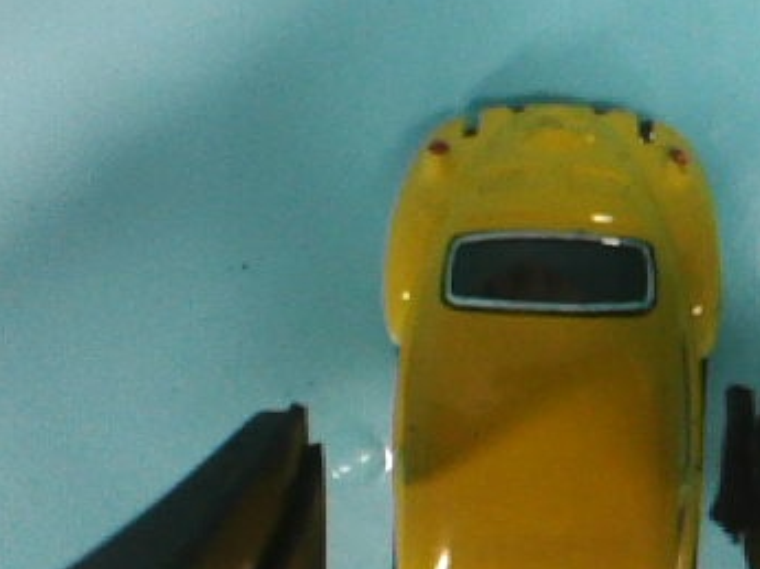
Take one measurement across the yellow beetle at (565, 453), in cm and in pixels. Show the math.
Real span ~ 3.8 cm
Edges: (395, 450), (702, 457)
Apparent span = sqrt((702 - 395)**2 + (457 - 450)**2) = 307 px
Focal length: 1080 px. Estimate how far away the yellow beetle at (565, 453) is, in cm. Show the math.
Distance from the camera = focal length * real span / apparent span = 1080 * 3.8 / 307 = 13.4 cm
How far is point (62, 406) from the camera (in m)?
0.175
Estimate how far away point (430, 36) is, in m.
0.165
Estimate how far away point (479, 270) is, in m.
0.137
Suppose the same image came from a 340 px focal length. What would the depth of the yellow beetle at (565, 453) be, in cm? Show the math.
Distance from the camera = focal length * real span / apparent span = 340 * 3.8 / 307 = 4.2 cm
